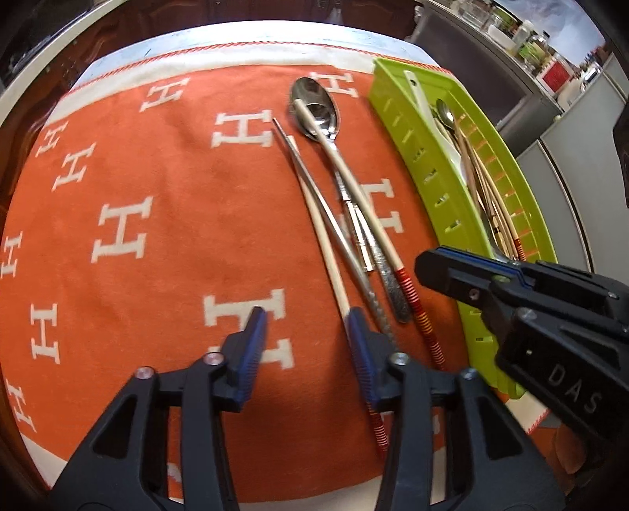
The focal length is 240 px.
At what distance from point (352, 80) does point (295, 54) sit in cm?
7.9

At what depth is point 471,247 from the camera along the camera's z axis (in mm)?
129

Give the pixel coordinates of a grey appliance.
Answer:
(582,157)

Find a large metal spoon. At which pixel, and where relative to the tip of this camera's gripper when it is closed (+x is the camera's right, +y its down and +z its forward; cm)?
(314,105), offset (0.5, -14.8, 4.0)

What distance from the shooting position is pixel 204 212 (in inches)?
5.57

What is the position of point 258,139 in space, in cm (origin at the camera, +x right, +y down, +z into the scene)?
(-3.8, -8.1, 16.7)

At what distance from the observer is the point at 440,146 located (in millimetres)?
134

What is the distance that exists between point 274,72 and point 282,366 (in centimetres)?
26.1

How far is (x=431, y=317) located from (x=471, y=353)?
4.6 centimetres

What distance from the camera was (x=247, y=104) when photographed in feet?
0.589

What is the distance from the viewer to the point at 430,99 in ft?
0.722

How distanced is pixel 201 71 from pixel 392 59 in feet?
0.868

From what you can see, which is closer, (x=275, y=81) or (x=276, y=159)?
(x=276, y=159)

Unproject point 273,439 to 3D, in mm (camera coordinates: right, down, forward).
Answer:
(-20, 109, 104)

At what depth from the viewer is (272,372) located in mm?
118

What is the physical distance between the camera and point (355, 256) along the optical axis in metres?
0.144

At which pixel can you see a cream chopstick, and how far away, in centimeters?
(322, 235), 14.6 centimeters

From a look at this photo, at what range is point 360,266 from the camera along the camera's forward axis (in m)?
0.142

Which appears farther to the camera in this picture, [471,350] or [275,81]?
[275,81]

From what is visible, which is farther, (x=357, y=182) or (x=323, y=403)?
(x=357, y=182)

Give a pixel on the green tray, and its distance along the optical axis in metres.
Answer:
[412, 129], 0.159 metres
